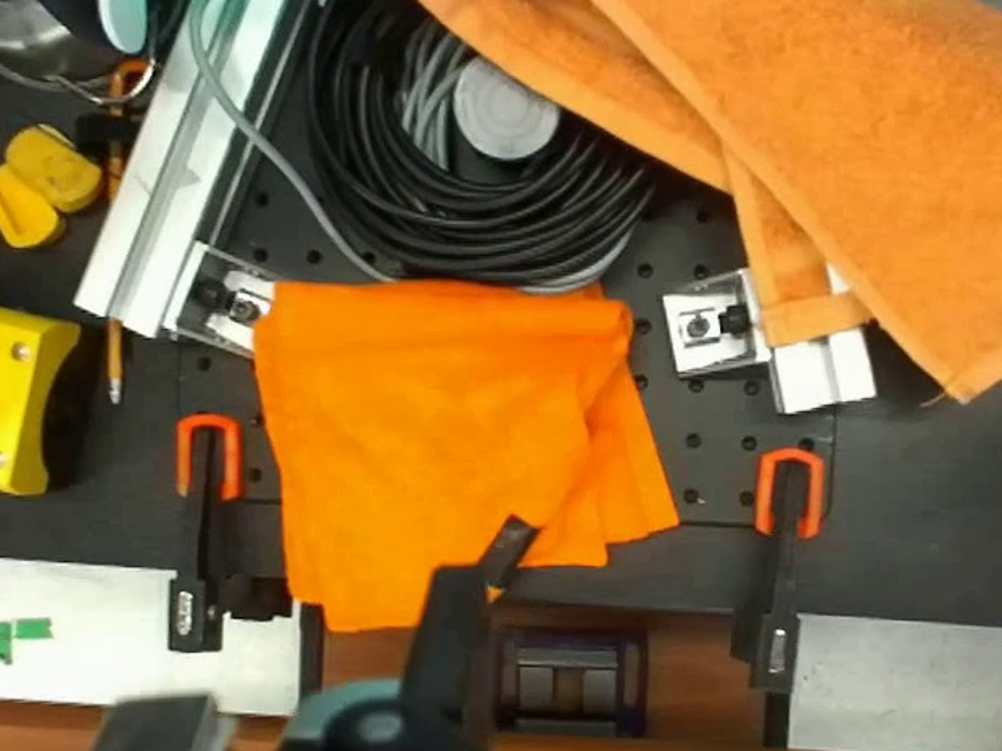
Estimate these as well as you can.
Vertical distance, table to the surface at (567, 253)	4.3 cm.
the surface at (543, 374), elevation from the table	5.0 cm.
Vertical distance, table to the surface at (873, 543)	0.0 cm.
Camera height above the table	55.0 cm.
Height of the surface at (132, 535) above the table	0.0 cm.
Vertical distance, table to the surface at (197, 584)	3.9 cm.
